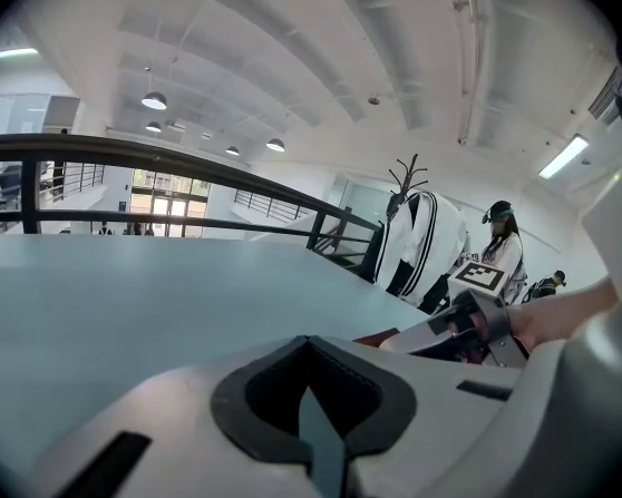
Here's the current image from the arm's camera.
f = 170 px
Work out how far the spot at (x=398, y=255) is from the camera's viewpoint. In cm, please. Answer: About 60cm
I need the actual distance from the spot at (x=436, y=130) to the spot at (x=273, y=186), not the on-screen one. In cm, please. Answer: About 443cm
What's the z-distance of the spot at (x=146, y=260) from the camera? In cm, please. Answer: About 28cm
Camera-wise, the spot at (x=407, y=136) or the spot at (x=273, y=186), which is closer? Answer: The spot at (x=273, y=186)
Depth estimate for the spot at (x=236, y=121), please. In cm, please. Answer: About 446cm
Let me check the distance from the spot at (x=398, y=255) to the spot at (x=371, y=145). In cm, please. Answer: About 434cm
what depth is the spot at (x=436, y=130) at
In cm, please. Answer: About 291cm
